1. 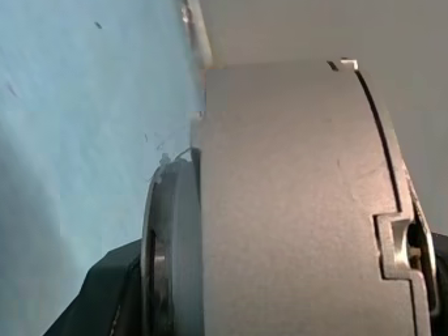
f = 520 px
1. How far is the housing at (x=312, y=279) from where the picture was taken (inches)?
~2.6 inches
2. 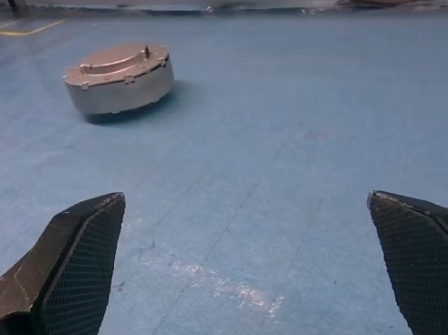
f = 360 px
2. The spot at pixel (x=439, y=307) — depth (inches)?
~2.9 inches
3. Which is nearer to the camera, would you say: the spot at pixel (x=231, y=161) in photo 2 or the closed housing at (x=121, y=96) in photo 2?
the spot at pixel (x=231, y=161) in photo 2
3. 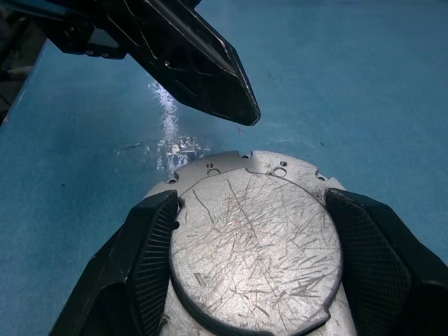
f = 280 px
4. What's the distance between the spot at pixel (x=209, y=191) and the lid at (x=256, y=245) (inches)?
~1.1 inches
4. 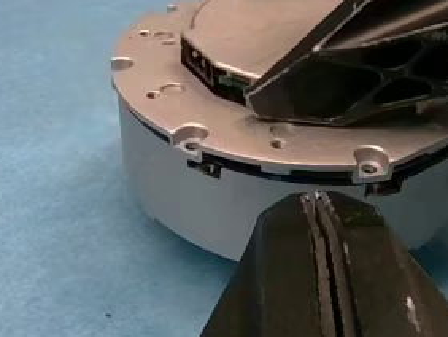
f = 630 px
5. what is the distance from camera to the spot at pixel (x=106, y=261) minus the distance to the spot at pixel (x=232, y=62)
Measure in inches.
~1.3 inches
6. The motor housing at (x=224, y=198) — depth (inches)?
~4.7 inches
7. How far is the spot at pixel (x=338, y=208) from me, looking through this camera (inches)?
~3.4 inches
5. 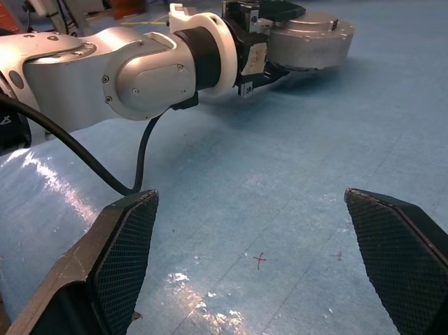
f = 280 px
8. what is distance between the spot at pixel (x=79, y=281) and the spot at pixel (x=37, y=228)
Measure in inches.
~7.8 inches
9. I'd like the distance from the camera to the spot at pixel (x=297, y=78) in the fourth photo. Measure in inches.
~4.2 inches
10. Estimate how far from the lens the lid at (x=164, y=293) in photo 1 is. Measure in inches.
~3.0 inches
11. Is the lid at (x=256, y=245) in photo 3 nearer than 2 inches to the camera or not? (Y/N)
N
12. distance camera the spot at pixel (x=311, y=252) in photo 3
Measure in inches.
~3.3 inches
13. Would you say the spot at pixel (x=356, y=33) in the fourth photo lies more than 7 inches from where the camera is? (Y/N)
N
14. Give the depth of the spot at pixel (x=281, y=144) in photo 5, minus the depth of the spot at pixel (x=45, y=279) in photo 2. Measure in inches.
6.7 inches
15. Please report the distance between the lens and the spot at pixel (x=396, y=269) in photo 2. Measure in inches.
~3.6 inches
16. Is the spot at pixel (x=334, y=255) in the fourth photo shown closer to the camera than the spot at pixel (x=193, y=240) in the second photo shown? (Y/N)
Y
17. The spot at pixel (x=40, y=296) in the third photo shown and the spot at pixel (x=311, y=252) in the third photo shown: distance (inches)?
~4.7 inches
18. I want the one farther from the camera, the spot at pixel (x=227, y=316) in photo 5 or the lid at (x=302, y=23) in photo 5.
the lid at (x=302, y=23) in photo 5
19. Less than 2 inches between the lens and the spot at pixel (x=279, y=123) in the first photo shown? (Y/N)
N
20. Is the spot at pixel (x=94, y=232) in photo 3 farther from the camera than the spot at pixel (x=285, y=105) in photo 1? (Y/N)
Y
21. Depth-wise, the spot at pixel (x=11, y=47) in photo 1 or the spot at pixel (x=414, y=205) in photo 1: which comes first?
the spot at pixel (x=414, y=205) in photo 1
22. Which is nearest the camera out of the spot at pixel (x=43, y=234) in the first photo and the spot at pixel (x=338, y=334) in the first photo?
the spot at pixel (x=338, y=334) in the first photo
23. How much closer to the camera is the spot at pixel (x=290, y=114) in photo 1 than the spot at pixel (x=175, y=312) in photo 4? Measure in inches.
2.3 inches
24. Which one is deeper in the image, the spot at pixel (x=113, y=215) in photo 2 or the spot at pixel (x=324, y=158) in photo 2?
the spot at pixel (x=324, y=158) in photo 2
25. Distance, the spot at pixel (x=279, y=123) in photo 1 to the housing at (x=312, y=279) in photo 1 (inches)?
~1.0 inches
